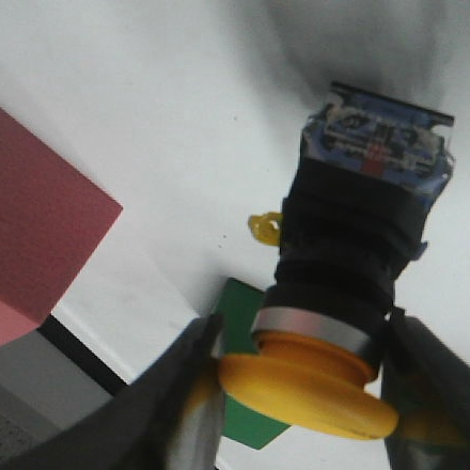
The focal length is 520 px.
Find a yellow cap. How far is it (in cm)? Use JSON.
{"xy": [304, 381], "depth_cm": 9.3}
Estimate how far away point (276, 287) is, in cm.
11.2
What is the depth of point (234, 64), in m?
0.16
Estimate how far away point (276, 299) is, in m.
0.11
